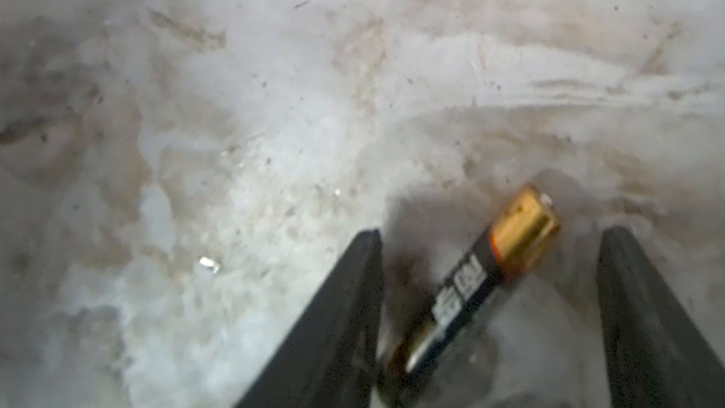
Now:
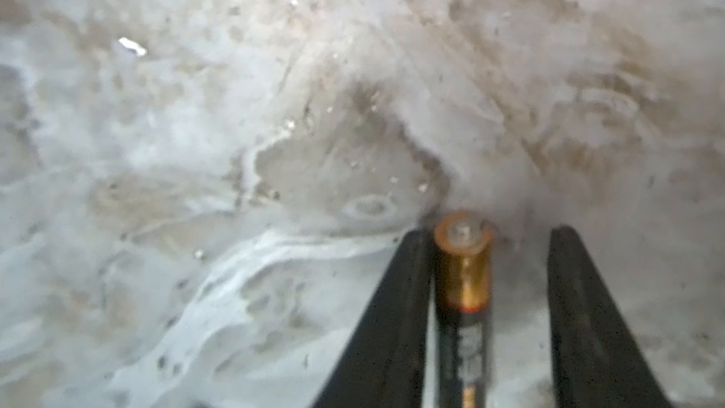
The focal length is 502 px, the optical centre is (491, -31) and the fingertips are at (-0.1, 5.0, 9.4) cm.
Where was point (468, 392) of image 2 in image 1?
out of view
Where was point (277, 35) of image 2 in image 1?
[326, 226]
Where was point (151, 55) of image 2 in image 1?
[225, 269]
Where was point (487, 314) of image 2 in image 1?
out of view
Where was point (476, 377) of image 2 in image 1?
out of view
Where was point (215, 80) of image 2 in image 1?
[278, 282]
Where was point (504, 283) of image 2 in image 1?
out of view
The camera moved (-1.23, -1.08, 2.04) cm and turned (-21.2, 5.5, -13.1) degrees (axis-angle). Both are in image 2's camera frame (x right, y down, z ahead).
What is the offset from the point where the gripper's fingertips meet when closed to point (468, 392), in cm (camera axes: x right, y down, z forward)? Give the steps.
In image 1: out of view, so can't triangulate
Depth ≈ 8.8 cm
Right of the camera ≈ -0.4 cm
Down from the camera ≈ 7.0 cm
Offset = (right, down, depth) − fingertips = (-0.4, 7.0, 8.8) − (-0.1, 5.0, 9.4) = (-0.3, 2.0, -0.6) cm
Would the fingertips close on that exact spot? maybe
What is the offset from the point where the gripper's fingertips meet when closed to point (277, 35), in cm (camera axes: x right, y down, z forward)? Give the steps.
In image 1: (326, 226)
Lens distortion: small, but non-square pixels can throw off triangulation
Depth ≈ 8.7 cm
Right of the camera = (x − centre x) × depth ÷ focal length = (277 − 491) × 8.7 ÷ 502 = -3.7 cm
Down from the camera = (y − centre y) × depth ÷ focal length = (35 − (-31)) × 8.7 ÷ 502 = 1.1 cm
Offset = (right, down, depth) − fingertips = (-3.7, 1.1, 8.7) − (-0.1, 5.0, 9.4) = (-3.6, -3.9, -0.7) cm
Would the fingertips close on that exact spot? no
